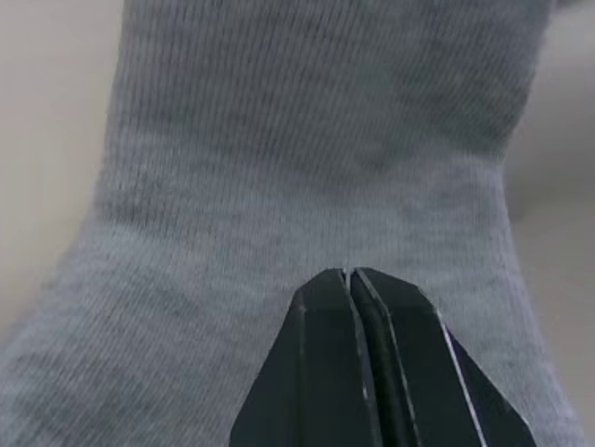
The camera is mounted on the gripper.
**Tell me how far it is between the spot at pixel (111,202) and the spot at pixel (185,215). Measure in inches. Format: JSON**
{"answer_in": 0.5}

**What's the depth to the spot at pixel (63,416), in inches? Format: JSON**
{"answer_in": 2.9}

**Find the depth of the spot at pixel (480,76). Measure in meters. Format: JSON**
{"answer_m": 0.126}

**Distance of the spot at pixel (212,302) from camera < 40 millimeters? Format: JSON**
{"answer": false}

